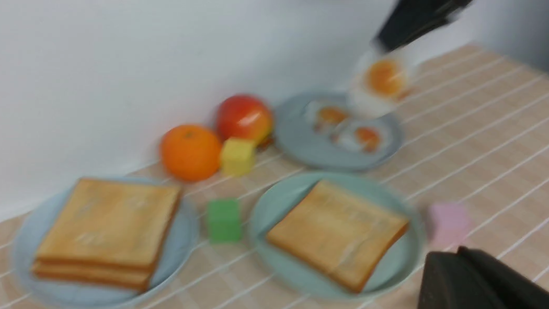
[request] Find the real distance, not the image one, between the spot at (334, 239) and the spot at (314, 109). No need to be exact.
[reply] approximately 28 cm
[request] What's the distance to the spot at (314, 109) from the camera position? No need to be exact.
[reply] approximately 74 cm
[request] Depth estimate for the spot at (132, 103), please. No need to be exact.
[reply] approximately 56 cm
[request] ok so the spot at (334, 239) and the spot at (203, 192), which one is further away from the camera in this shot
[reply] the spot at (203, 192)
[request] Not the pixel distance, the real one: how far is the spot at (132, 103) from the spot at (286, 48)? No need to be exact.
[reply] approximately 23 cm
